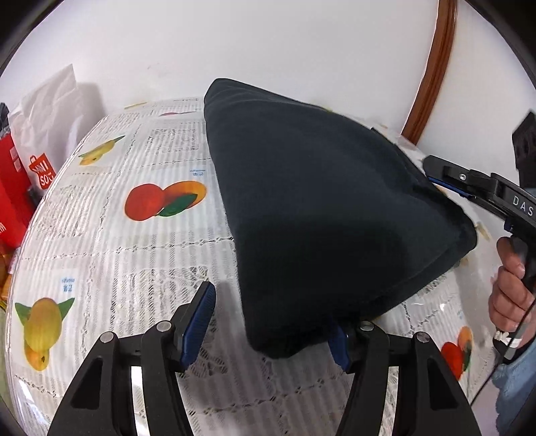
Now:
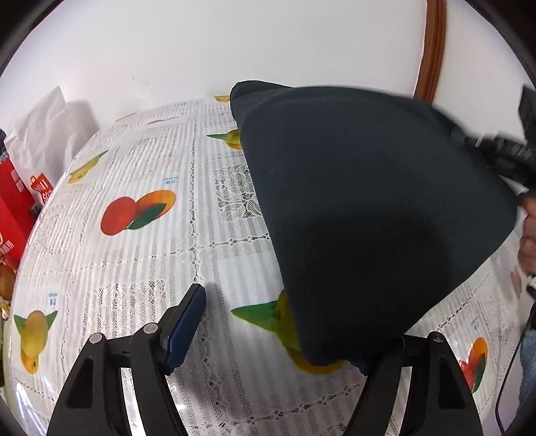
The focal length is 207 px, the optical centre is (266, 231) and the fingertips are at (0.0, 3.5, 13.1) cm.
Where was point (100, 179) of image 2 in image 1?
[117, 163]
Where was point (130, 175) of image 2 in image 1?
[152, 163]
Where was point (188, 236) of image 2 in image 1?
[225, 226]
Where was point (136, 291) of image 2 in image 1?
[177, 276]
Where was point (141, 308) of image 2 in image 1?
[182, 293]
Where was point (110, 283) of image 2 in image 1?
[144, 268]
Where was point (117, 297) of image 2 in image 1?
[153, 283]
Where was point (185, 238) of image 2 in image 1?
[222, 228]
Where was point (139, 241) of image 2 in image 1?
[173, 227]
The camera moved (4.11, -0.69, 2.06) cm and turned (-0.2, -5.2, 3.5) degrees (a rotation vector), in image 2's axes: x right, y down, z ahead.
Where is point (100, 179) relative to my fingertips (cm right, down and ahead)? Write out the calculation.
In image 1: (117, 163)
Lens distortion: too large to triangulate
Depth by eye ≈ 20.7 cm
Right of the camera ≈ -22.4 cm
Down from the camera ≈ -7.1 cm
From the fingertips = (right, down, depth) - fingertips = (-22.4, -7.1, 20.7) - (0.0, 3.5, 13.1) = (-22.4, -10.6, 7.6) cm
Between the fingers? no
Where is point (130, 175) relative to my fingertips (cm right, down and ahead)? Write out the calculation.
In image 1: (152, 163)
Lens distortion: too large to triangulate
Depth by eye ≈ 20.2 cm
Right of the camera ≈ -16.2 cm
Down from the camera ≈ -6.7 cm
From the fingertips = (right, down, depth) - fingertips = (-16.2, -6.7, 20.2) - (0.0, 3.5, 13.1) = (-16.2, -10.2, 7.1) cm
Between the fingers? no
